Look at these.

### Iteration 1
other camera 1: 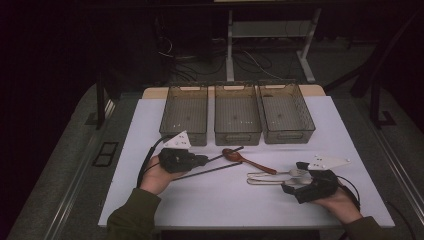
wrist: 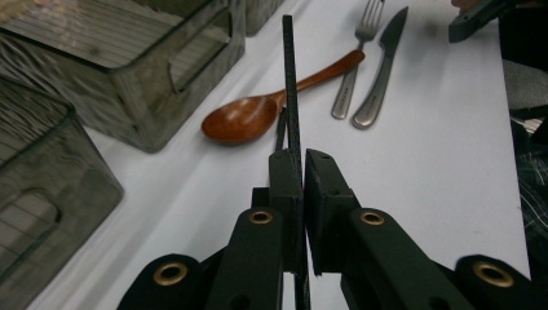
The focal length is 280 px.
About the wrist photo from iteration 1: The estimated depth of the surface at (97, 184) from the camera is 16.2 cm.
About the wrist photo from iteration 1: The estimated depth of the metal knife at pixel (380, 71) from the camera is 28.3 cm.

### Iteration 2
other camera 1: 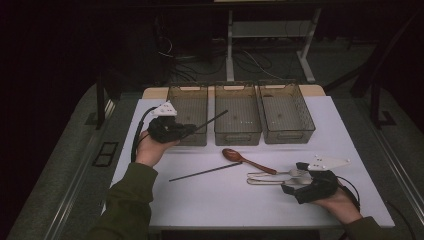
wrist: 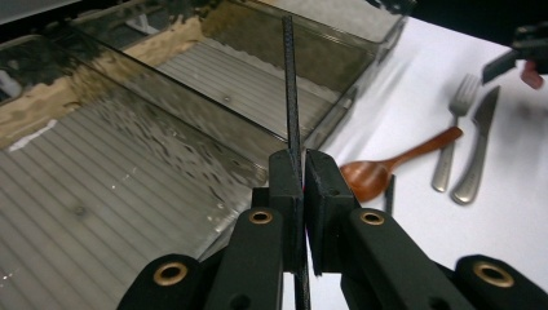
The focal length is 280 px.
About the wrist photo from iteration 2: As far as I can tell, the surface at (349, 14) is 43.0 cm from the camera.
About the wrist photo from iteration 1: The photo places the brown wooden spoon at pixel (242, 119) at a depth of 21.8 cm.
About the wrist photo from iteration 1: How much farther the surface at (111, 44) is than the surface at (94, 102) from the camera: 9.9 cm.
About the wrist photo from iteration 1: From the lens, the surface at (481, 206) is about 20.4 cm away.
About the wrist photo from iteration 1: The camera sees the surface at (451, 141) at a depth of 23.9 cm.
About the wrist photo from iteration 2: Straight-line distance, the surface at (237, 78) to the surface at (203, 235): 20.9 cm.
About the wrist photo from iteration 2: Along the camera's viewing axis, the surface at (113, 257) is 20.4 cm out.
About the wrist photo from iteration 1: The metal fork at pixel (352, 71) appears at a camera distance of 27.9 cm.
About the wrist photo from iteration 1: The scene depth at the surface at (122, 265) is 16.6 cm.
